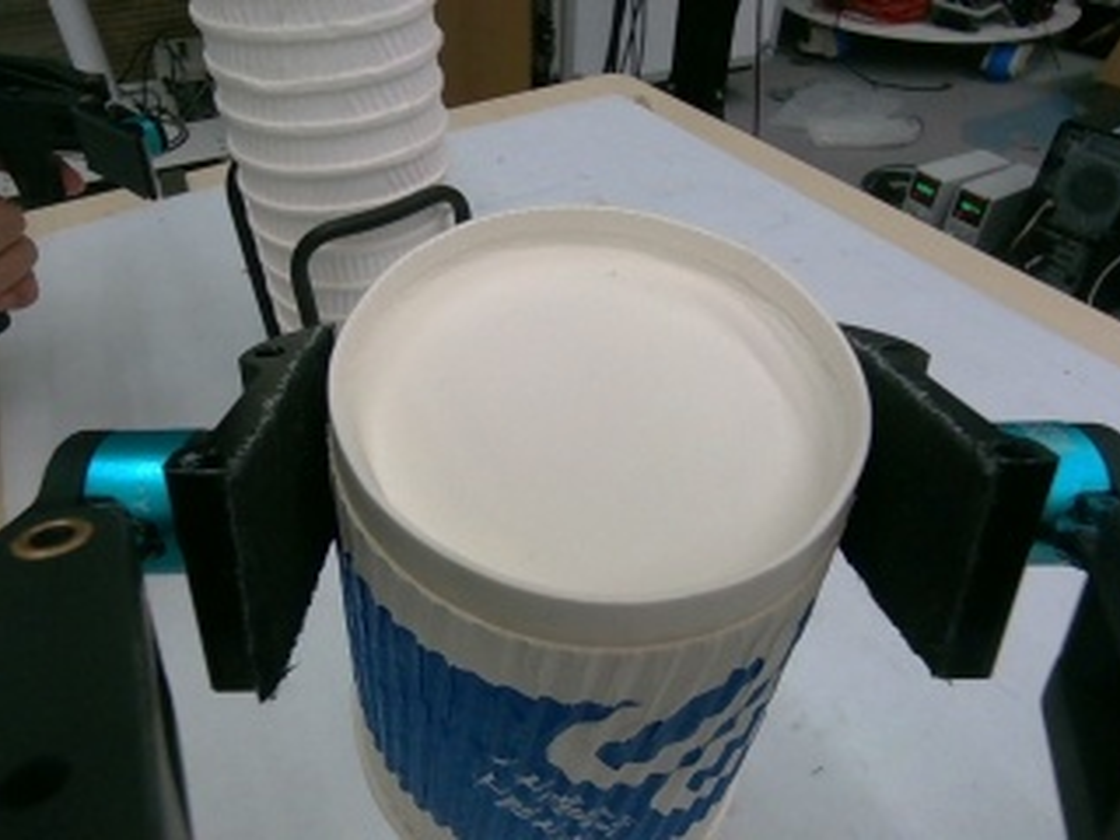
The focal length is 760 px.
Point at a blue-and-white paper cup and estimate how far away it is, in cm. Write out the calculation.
Location: (600, 404)
Edge pixels: (341, 523), (841, 523)
Apparent span = 841 - 341 = 500 px
Actual span: about 5.2 cm
Distance = focal length * actual span / apparent span = 760 * 5.2 / 500 = 7.9 cm
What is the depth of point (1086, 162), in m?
1.307
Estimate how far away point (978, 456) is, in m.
0.074
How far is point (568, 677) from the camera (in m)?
0.075
